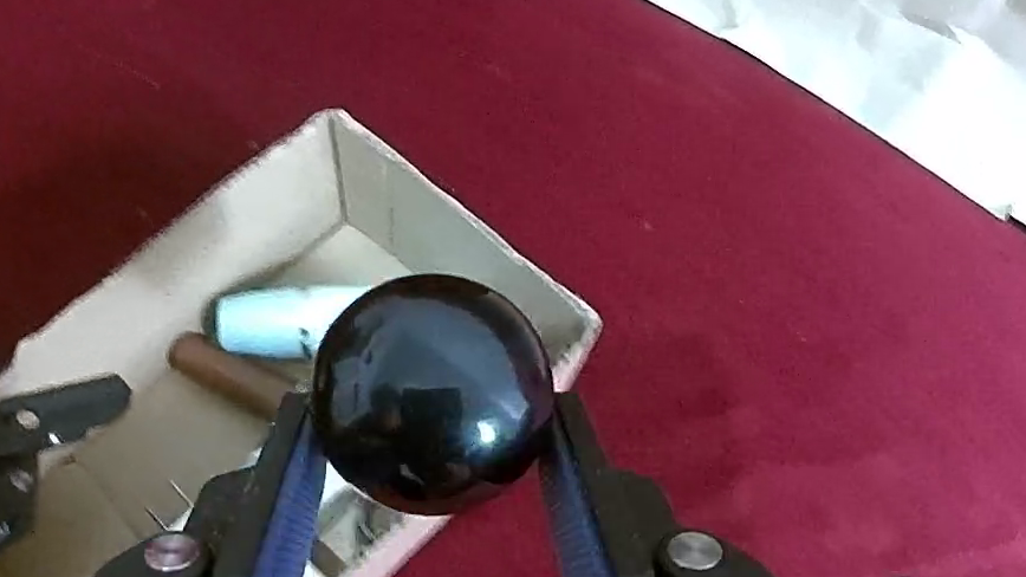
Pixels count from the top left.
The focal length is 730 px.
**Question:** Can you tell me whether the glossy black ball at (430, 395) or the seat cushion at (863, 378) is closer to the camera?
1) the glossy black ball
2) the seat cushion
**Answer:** 1

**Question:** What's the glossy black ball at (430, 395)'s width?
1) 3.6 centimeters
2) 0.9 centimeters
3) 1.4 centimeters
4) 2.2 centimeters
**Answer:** 1

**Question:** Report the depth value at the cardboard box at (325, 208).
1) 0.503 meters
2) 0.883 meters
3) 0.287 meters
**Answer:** 3

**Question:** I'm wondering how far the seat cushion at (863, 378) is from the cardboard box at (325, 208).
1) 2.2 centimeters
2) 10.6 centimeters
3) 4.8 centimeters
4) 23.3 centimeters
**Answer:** 4

